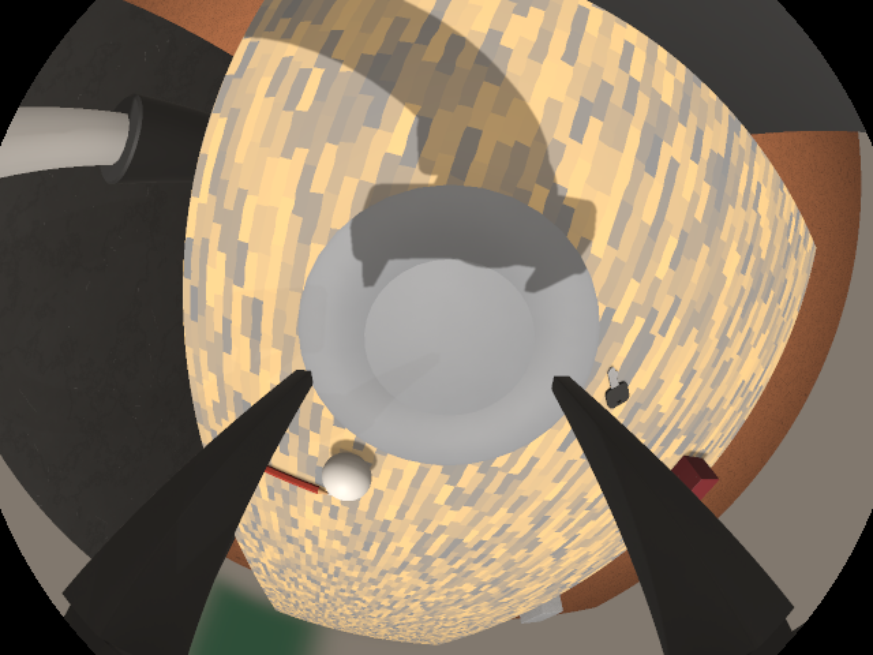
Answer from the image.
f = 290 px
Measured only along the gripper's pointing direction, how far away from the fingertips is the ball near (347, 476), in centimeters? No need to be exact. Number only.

6

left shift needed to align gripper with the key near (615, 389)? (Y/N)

N.

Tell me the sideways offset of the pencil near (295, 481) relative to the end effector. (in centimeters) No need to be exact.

left: 14

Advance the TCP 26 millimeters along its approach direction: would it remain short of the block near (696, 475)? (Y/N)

Y.

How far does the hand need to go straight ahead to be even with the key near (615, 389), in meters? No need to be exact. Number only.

0.08

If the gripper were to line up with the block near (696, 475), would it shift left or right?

right

